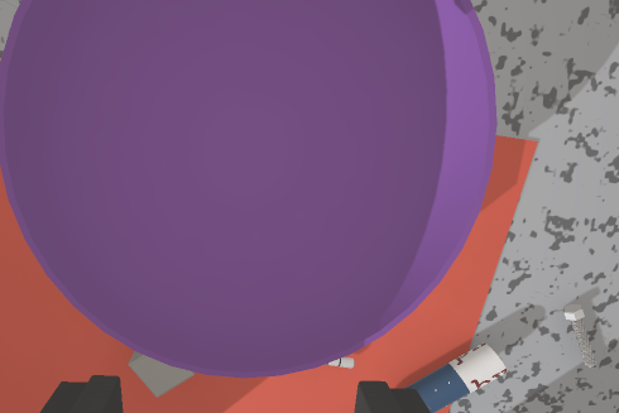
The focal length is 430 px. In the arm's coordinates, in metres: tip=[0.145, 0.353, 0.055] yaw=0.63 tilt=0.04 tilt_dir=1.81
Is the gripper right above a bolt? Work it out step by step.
Bolt: pixel (580, 332)
Where the gripper would land: (239, 256)
Error right in the image ≈ 0.213 m
Error up in the image ≈ -0.046 m
Image right, in the arm's axes = (cos(yaw), sin(yaw)) = (cos(0.63), sin(0.63)) = (0.808, 0.589)
Image up, in the arm's axes = (-sin(yaw), cos(yaw)) = (-0.589, 0.808)
Move = error right · image right + error up · image up = 0.213 · (0.808, 0.589) + (-0.046) · (-0.589, 0.808) = (0.199, 0.088) m
Goal = tip + move = (0.145, 0.353) + (0.199, 0.088) = (0.344, 0.441) m
Length of the move = √(0.199² + 0.088²) = 0.218 m
Lined up (within 0.02 m)? 0.218 ≥ 0.02, so no
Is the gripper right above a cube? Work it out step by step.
Cube: pixel (157, 374)
Where the gripper would land: (239, 256)
Error right in the image ≈ -0.046 m
Error up in the image ≈ -0.066 m
Image right, in the arm's axes = (cos(yaw), sin(yaw)) = (cos(0.63), sin(0.63)) = (0.808, 0.589)
Image up, in the arm's axes = (-sin(yaw), cos(yaw)) = (-0.589, 0.808)
Move = error right · image right + error up · image up = -0.046 · (0.808, 0.589) + (-0.066) · (-0.589, 0.808) = (0.002, -0.080) m
Goal = tip + move = (0.145, 0.353) + (0.002, -0.080) = (0.147, 0.273) m
Length of the move = √(0.002² + (-0.080)²) = 0.080 m
Lined up (within 0.02 m)? 0.080 ≥ 0.02, so no
